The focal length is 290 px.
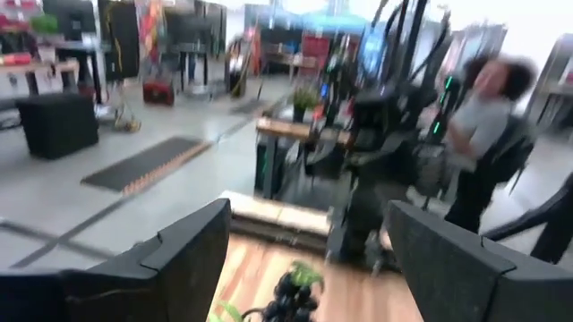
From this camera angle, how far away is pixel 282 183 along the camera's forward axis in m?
2.469

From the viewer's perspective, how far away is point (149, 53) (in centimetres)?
503.8

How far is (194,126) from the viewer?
417.0 centimetres

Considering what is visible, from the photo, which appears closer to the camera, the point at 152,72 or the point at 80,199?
the point at 80,199

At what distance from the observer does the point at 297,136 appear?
163.1 cm

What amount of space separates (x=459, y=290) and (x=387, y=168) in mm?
322

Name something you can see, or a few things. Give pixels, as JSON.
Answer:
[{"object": "person", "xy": [478, 153]}]

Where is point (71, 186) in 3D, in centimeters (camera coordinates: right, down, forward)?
(-180.1, 19.3, 237.9)

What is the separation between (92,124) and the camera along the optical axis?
3.096m

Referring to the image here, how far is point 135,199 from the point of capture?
230.1 cm

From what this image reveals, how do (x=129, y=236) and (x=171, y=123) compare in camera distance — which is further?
(x=171, y=123)

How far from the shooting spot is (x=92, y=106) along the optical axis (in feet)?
10.005

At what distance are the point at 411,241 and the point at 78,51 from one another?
4.362 metres

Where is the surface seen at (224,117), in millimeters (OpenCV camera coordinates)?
(-1037, -741, 4702)

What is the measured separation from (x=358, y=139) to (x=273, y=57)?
16.567ft

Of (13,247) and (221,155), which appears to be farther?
(221,155)

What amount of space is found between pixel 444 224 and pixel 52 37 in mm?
4216

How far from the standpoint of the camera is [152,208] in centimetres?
220.8
